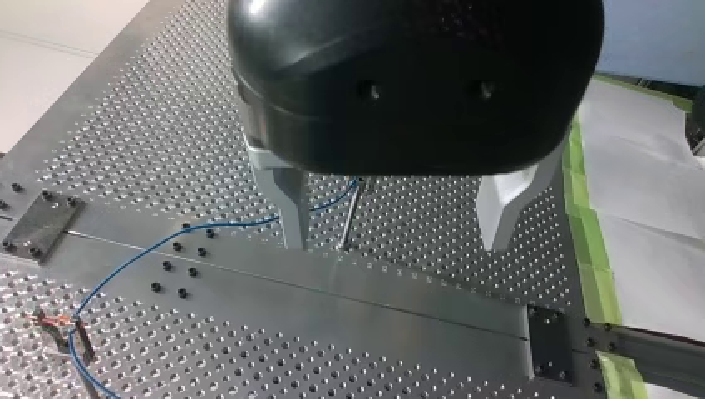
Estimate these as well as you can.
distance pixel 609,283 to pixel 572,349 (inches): 6
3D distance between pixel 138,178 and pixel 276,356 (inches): 12
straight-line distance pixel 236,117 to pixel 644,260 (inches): 26
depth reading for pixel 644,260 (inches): 30
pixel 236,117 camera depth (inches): 31
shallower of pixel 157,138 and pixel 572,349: pixel 572,349
